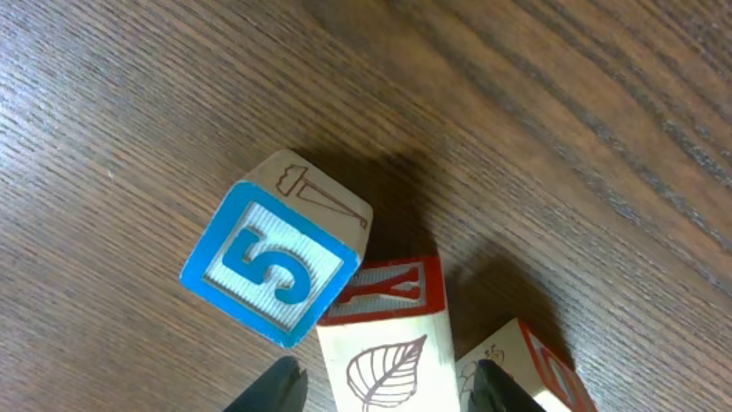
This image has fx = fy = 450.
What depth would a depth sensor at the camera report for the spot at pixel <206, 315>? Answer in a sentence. In camera coordinates, the spot at pixel <206, 315> has a depth of 5.4 in.
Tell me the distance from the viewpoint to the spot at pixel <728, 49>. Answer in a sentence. The spot at pixel <728, 49> sits 4.0 in from the camera.
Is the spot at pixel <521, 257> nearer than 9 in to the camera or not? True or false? True
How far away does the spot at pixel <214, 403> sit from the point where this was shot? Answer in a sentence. The spot at pixel <214, 403> has a depth from the camera of 5.8 in.
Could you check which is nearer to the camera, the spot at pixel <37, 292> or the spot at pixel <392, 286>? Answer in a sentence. In the depth comparison of the spot at pixel <37, 292> and the spot at pixel <392, 286>, the closer one is the spot at pixel <392, 286>.
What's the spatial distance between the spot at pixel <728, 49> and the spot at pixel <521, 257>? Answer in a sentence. Going straight from the spot at pixel <728, 49> to the spot at pixel <521, 257> covers 2.7 in.
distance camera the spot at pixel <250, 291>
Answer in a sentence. The distance from the camera to the spot at pixel <250, 291> comes out to 3.8 in.
